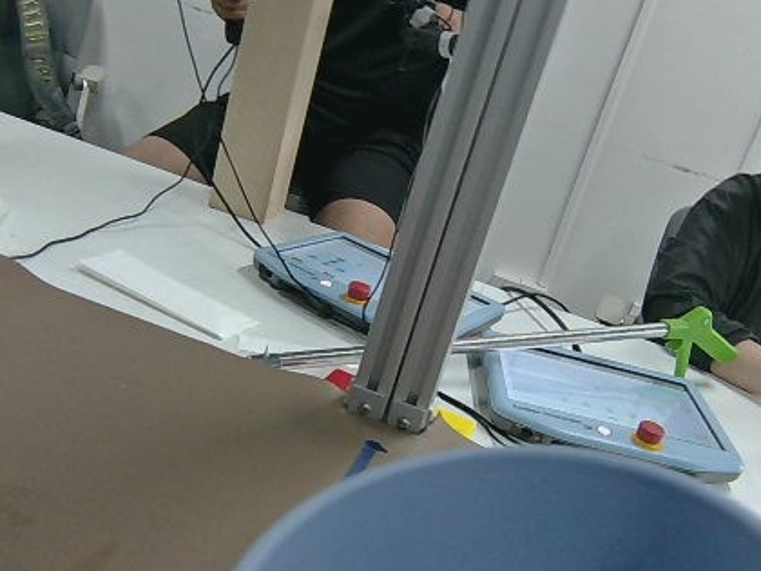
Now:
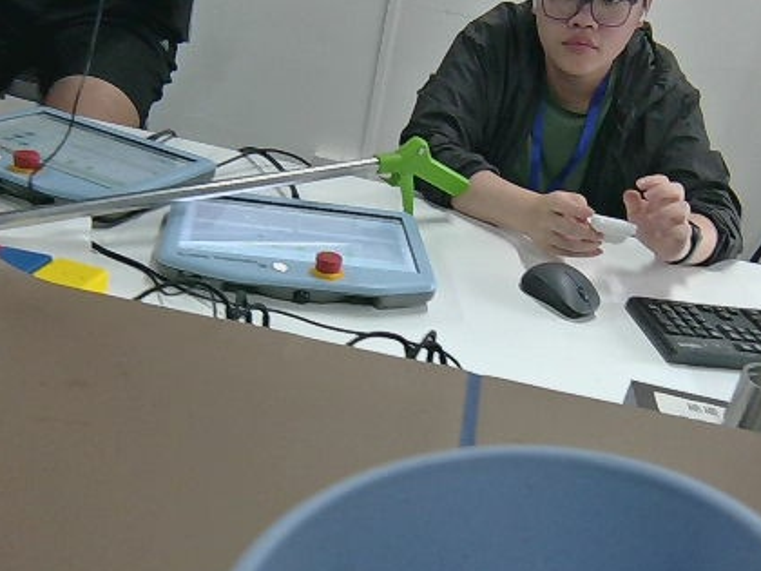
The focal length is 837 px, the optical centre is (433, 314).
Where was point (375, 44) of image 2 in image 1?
[571, 177]
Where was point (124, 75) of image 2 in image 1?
[389, 200]
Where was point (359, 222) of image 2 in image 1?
[648, 385]
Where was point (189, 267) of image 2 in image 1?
[524, 421]
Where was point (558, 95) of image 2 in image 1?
out of view
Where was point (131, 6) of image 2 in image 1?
[396, 136]
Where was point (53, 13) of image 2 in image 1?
[330, 136]
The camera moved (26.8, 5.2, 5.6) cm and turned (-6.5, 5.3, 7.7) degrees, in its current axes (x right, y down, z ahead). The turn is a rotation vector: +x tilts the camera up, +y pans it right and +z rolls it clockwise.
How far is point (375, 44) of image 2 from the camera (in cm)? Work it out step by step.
Match in image 1: (571, 177)
Lens distortion: small
Corrected for the turn = (571, 177) rotated by (6.5, -5.3, -7.7) degrees = (469, 67)
Parallax in x = 469 - 375 = 94 px
Pixels from centre = 469 - 433 = 36 px
Depth = (focal length × move right - pixels from centre × move ahead) / parallax = (837 × 26.8 - 36 × 5.6) / 94 = (22431.6 - 201.6) / 94 = 22230 / 94 = 236.5 cm
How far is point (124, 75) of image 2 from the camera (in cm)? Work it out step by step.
Match in image 1: (389, 200)
Lens distortion: small
Corrected for the turn = (389, 200) rotated by (6.5, -5.3, -7.7) degrees = (287, 112)
Parallax in x = 287 - 124 = 163 px
Pixels from centre = 287 - 433 = -146 px
Depth = (focal length × move right - pixels from centre × move ahead) / parallax = (837 × 26.8 - (-146) × 5.6) / 163 = (22431.6 - (-817.6)) / 163 = 23249.2 / 163 = 142.6 cm
